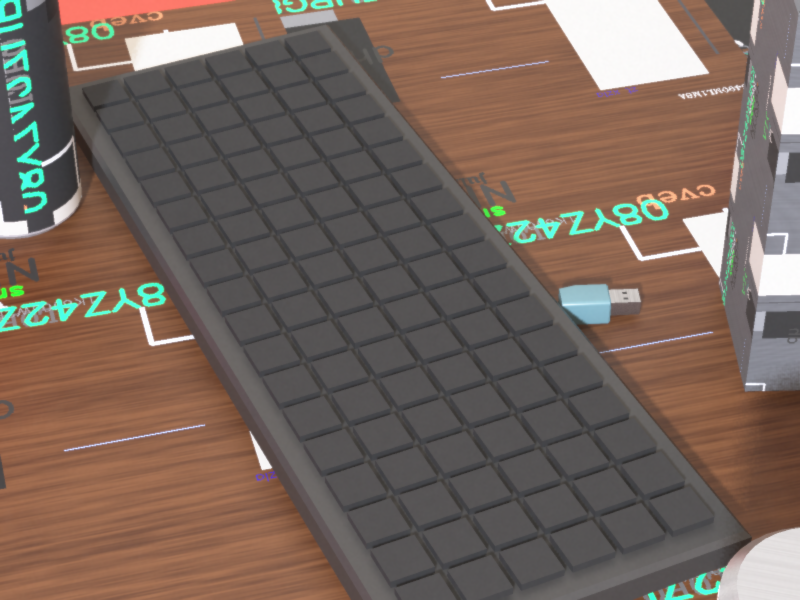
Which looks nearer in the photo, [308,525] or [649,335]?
[308,525]

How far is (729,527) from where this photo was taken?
27.11 inches

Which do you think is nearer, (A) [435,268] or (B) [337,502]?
(B) [337,502]

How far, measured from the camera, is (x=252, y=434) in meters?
0.74

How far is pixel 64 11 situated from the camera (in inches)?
100.04

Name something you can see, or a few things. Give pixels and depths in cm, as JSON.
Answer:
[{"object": "plug", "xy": [598, 303], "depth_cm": 78.5}]

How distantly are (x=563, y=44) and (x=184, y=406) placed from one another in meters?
0.29

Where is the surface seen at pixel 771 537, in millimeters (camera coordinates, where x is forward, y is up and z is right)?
(519, -60, 94)

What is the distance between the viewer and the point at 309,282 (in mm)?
790

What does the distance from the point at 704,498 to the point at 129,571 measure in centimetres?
19.7

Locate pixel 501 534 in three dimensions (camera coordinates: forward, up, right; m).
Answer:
(0.682, -0.078, 0.034)

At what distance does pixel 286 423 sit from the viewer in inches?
28.68

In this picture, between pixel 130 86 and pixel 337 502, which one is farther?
pixel 130 86

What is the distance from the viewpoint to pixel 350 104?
880 millimetres

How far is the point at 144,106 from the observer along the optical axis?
87.9 centimetres

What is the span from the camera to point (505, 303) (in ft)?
2.56

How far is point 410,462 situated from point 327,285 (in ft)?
0.34

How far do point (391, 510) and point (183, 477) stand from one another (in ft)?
0.27
